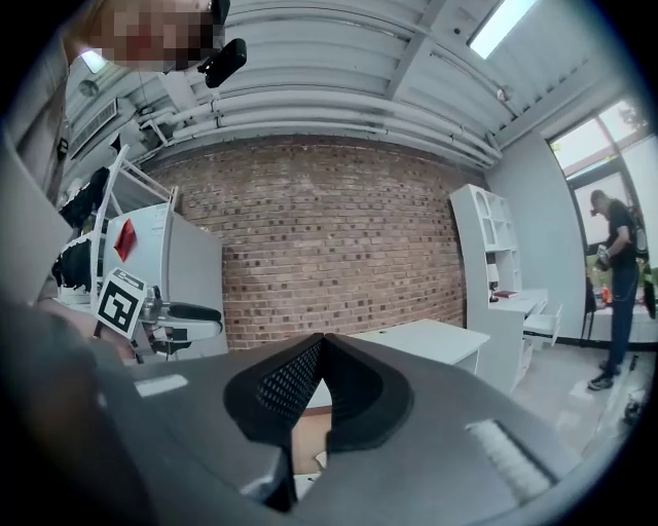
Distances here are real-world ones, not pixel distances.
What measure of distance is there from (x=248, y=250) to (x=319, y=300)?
24.33 inches

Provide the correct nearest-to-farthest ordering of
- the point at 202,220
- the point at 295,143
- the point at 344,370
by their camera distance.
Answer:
the point at 344,370, the point at 202,220, the point at 295,143

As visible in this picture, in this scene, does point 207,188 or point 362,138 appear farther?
point 362,138

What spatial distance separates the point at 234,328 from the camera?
3.158 ft

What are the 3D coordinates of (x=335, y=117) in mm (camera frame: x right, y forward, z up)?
(62, 1011, 1188)

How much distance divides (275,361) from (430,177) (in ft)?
6.28

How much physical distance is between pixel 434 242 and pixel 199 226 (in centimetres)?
197.9

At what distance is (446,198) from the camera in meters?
1.33

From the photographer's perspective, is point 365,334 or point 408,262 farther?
point 408,262

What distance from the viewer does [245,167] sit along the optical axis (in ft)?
3.59

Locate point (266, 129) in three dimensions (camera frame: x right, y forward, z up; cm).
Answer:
(-55.7, 111.1, 119.8)

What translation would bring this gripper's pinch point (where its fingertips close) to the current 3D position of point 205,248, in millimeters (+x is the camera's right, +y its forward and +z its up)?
(-674, 623, 128)

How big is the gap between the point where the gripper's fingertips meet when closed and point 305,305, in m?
0.99

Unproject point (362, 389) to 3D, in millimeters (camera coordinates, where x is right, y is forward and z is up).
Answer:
(18, 67, -67)

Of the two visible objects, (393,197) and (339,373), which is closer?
(339,373)

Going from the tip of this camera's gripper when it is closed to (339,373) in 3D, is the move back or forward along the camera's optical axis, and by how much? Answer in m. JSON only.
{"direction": "back", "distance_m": 0.021}

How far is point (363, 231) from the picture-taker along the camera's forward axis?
1.16 meters

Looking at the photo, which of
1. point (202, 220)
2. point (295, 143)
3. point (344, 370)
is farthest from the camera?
point (295, 143)

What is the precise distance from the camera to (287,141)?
1.17 m

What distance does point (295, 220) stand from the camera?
3.619ft

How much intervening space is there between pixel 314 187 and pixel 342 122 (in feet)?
2.16

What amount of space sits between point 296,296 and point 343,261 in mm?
416

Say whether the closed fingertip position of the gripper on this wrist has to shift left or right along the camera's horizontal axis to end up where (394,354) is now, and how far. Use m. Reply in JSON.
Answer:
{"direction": "right", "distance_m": 0.045}

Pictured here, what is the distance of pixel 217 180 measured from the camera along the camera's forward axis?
3.451 ft

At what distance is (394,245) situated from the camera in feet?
3.89

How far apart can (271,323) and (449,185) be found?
218.8 centimetres

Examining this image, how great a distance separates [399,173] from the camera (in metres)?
1.28
